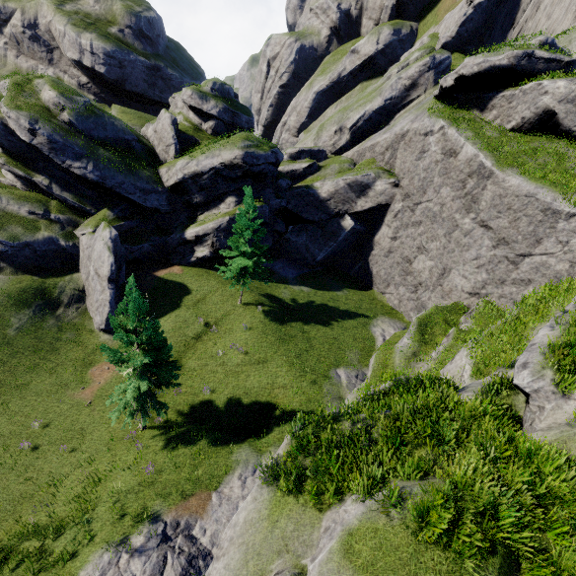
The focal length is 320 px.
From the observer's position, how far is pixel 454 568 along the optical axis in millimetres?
6747

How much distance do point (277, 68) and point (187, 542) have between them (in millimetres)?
70749

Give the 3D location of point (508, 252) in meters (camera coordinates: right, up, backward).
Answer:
(15.82, 2.51, -23.11)

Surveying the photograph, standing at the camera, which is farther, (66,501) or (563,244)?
(563,244)

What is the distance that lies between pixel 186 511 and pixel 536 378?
15160mm

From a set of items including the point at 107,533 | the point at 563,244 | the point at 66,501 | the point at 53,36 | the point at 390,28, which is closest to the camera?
the point at 107,533

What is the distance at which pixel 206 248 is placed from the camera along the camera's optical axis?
32.6 metres

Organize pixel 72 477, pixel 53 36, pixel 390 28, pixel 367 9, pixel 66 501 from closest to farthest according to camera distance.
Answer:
pixel 66 501
pixel 72 477
pixel 53 36
pixel 390 28
pixel 367 9

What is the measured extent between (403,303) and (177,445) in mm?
24814

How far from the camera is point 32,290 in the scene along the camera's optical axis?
2770 cm

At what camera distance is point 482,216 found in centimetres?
2448

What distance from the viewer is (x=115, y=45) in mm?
43573

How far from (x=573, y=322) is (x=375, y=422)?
27.1ft

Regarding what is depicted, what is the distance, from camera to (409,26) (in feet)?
180

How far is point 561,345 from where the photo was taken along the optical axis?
11119mm

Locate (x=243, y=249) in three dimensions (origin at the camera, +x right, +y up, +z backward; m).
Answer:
(-3.69, 3.17, -25.67)

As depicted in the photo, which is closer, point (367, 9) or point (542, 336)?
point (542, 336)

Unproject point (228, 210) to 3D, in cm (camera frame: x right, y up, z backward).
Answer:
(-594, 766, -3119)

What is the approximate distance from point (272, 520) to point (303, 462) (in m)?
1.88

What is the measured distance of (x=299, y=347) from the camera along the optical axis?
25.6 m

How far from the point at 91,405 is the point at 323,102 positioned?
58559mm

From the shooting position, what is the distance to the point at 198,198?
104 ft

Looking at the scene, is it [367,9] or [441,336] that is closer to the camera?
[441,336]
